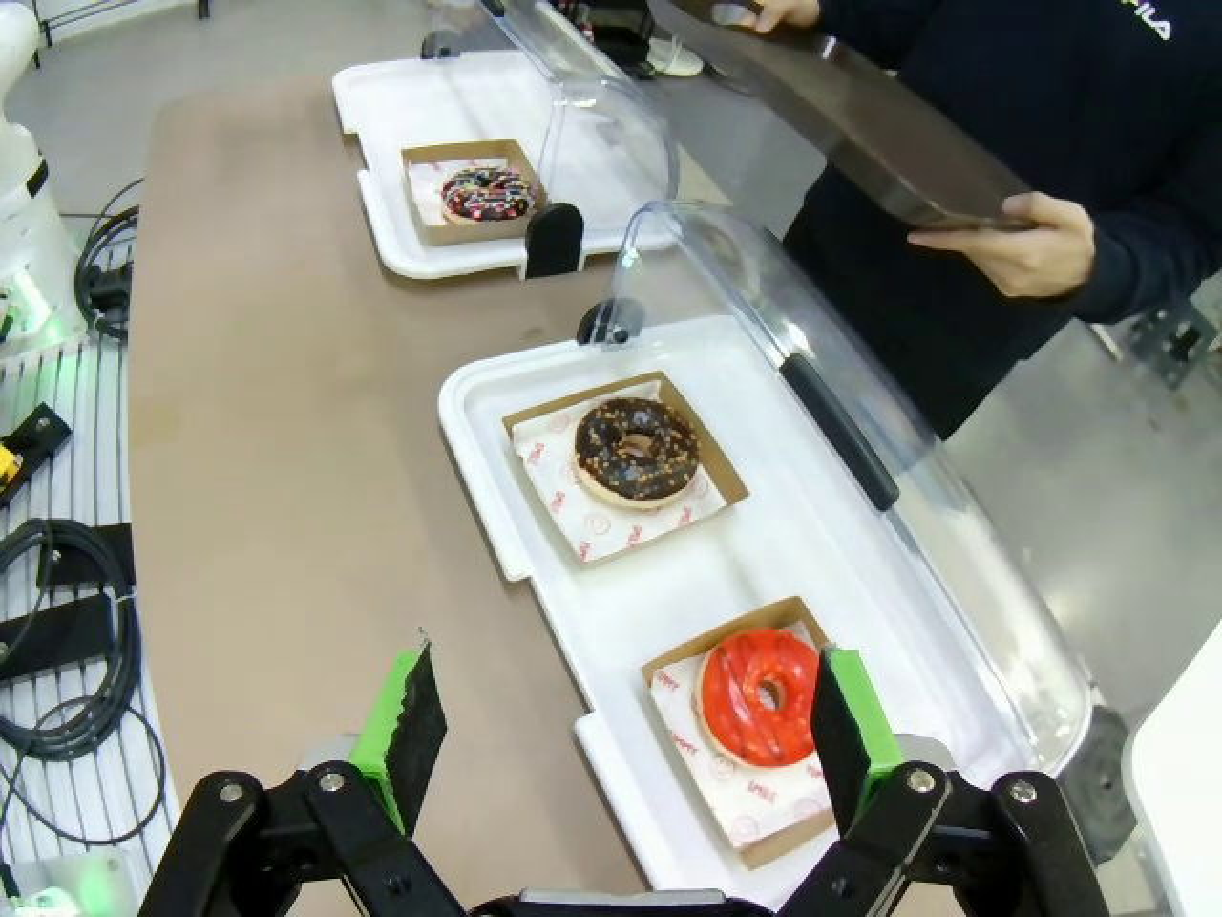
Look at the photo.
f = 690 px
> Would a 38 millimeters slot accommodate the chocolate donut at (638,449) widthwise? Reply YES or NO.
NO
> Report the depth value at the chocolate donut at (638,449). (in mm)
about 505 millimeters
> Checking: how far is the red-glazed donut at (753,667) from my camera right now, in mm?
about 422 millimeters
